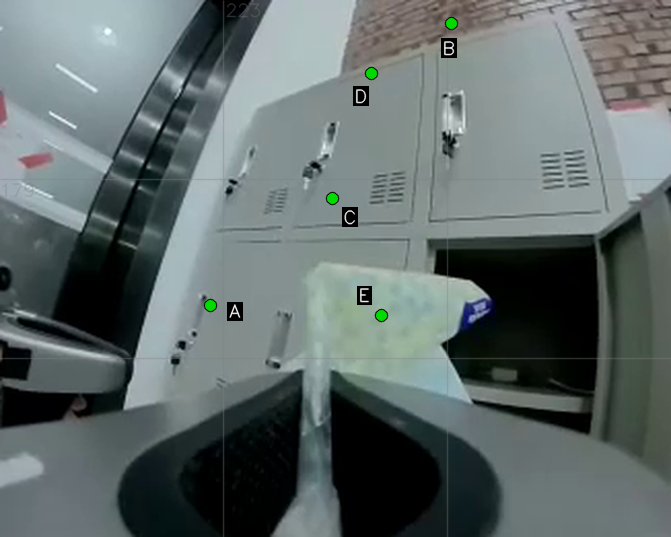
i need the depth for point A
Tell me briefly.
Approximately 0.732 m.
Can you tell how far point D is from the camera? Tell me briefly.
0.663 m or so.
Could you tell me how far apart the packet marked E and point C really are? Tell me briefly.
Estimated: 0.535 m.
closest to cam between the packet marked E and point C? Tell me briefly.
The packet marked E is the nearer one.
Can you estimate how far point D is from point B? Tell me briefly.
About 0.845 m apart.
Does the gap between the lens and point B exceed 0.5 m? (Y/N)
Y
